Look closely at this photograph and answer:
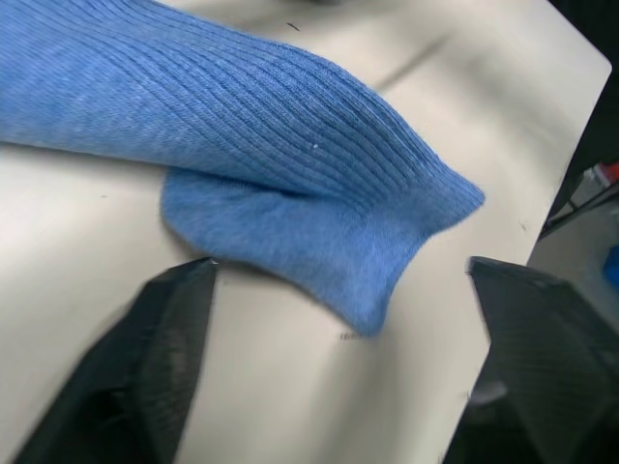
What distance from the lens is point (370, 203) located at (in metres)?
0.129

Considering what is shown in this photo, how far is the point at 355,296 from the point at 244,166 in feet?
0.170

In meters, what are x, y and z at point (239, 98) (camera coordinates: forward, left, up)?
(0.101, 0.018, 0.035)

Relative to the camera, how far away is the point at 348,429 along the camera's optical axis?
0.344ft

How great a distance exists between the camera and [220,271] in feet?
0.354

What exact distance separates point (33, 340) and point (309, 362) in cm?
6.7

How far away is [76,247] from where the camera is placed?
3.78 inches

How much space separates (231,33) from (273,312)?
8.4 cm

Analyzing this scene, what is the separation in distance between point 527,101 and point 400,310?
0.245 m

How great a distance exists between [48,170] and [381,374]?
110mm

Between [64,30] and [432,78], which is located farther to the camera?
[432,78]

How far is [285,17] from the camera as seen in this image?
0.188m

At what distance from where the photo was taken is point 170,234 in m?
0.107

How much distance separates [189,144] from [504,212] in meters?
0.164

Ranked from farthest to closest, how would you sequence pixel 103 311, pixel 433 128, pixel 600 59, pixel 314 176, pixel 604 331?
pixel 600 59 → pixel 433 128 → pixel 314 176 → pixel 103 311 → pixel 604 331

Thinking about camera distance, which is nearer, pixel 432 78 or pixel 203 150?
pixel 203 150

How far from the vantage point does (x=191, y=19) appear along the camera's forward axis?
12.1 centimetres

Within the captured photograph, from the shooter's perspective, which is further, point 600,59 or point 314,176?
point 600,59

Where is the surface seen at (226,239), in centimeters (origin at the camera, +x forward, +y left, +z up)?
(10.7, 2.2, -0.2)

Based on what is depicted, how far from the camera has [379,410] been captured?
112 millimetres

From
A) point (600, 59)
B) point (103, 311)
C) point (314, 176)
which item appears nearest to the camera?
point (103, 311)

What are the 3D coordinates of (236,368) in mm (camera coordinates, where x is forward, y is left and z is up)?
(99, 18, -35)

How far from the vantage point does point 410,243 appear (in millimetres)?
135
